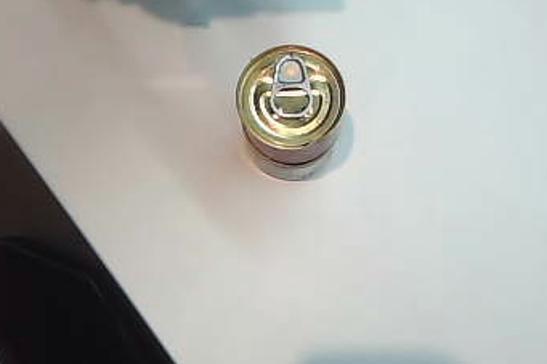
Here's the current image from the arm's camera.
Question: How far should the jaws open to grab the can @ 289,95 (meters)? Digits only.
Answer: 0.051

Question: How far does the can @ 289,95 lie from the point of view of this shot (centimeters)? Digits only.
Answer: 35.9

